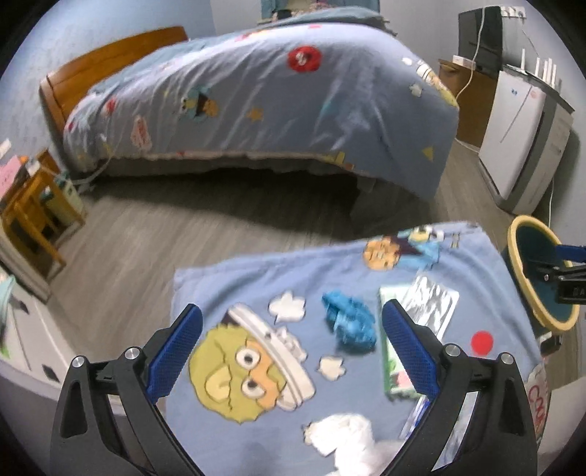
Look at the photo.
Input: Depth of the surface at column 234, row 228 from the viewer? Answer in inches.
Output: 26.8
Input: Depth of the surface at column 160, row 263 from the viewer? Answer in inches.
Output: 24.3
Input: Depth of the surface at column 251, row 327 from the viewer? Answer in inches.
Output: 10.1
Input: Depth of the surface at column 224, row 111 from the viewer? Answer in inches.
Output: 19.9
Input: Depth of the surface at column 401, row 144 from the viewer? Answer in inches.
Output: 16.2
